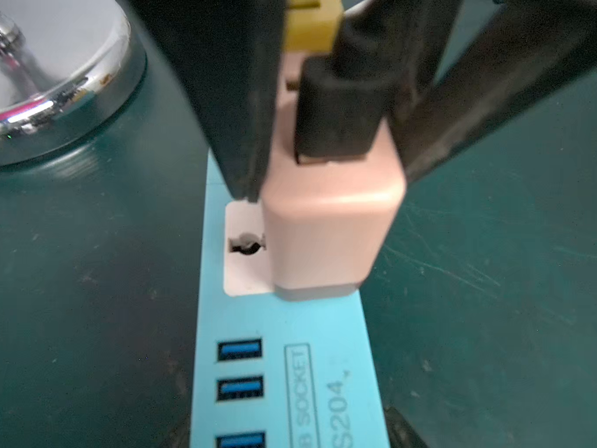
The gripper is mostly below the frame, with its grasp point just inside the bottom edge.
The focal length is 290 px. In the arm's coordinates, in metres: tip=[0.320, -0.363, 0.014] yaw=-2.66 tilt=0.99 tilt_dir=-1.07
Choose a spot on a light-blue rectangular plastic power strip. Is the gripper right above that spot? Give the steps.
Light-blue rectangular plastic power strip: pixel (287, 410)
Spot straight below the gripper: (293, 424)
Gap right in the picture: about -0.001 m
Gap up in the picture: about 0.003 m
Picture right, in the arm's axes = (cos(yaw), sin(yaw)) = (cos(-2.66), sin(-2.66)) = (-0.886, -0.463)
Picture up, in the arm's axes = (-sin(yaw), cos(yaw)) = (0.463, -0.886)
Move = gap right * picture right + gap up * picture up = -0.001 * (-0.886, -0.463) + 0.003 * (0.463, -0.886) = (0.002, -0.002) m
Target = tip + move = (0.320, -0.363) + (0.002, -0.002) = (0.322, -0.365) m
Length of the move = sqrt(0.002^2 + (-0.002)^2) = 0.003 m
Lined up (within 0.02 m)? 0.003 < 0.02, so yes
